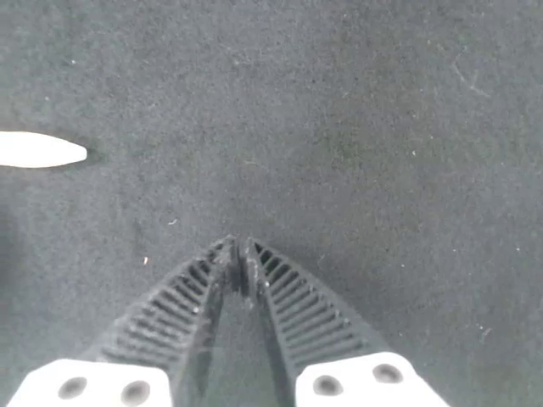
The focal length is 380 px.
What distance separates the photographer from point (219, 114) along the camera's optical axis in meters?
0.16

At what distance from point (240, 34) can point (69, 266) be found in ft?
0.39

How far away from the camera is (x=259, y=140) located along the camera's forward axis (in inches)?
6.25

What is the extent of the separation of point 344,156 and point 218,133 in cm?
5.4

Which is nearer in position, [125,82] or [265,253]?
[265,253]

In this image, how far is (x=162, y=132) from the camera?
0.16 meters

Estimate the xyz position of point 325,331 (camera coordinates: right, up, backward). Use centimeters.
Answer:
(1.4, -3.2, -9.3)

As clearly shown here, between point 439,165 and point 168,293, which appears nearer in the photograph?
point 168,293

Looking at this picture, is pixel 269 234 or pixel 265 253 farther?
pixel 269 234

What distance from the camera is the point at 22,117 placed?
152mm

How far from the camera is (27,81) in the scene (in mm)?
152

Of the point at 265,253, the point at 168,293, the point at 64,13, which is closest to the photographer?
the point at 168,293

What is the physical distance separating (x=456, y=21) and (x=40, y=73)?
0.568 feet

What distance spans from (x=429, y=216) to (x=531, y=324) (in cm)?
6.7

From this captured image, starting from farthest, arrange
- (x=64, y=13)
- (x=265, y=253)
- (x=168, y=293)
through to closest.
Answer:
(x=64, y=13) > (x=265, y=253) > (x=168, y=293)

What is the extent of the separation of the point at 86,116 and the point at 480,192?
0.17 meters

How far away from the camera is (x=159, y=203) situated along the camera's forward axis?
15.7 centimetres

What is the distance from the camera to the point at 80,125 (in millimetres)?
154

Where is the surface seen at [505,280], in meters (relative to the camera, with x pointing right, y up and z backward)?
(0.104, -0.035, -0.167)

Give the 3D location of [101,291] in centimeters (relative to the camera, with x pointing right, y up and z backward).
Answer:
(-6.7, -3.7, -15.7)

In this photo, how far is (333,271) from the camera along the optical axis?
0.16m

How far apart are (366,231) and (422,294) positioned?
37mm

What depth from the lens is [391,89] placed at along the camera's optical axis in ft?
0.53
